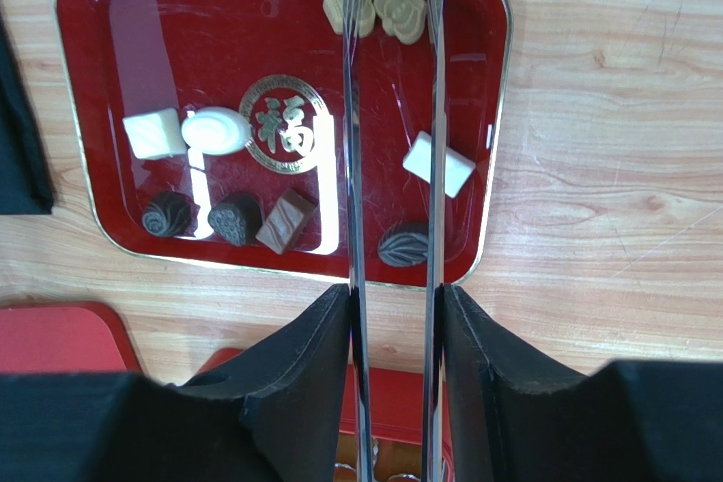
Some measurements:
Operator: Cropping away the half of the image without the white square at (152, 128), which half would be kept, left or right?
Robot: left
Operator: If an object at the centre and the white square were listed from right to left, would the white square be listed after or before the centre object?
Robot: after
